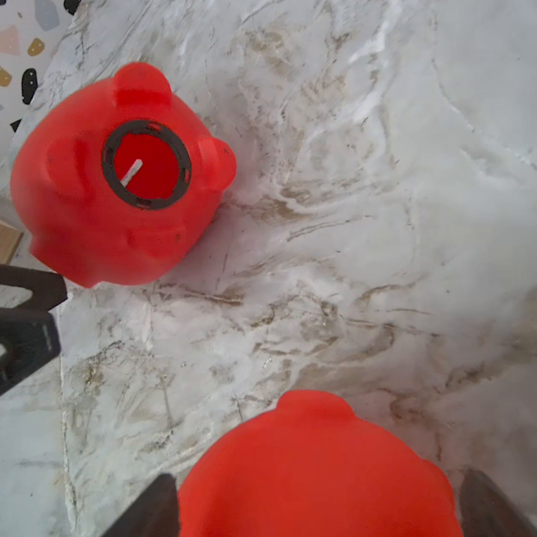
Q1. Verify: width of the red piggy bank at pixel (124, 172) > 60 mm?
A1. Yes

